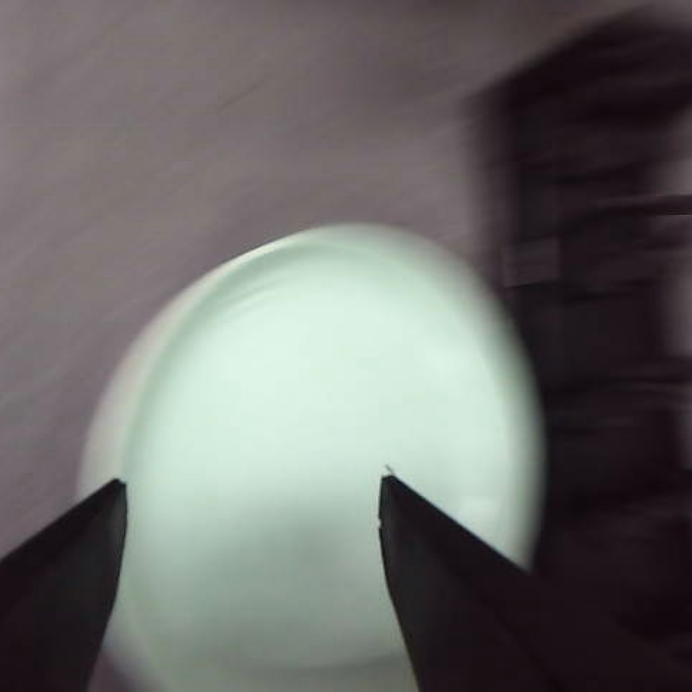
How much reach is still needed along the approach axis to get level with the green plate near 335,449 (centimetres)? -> 14.7
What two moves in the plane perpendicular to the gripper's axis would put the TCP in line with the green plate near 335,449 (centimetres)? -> 3.6 right, then 7.6 down
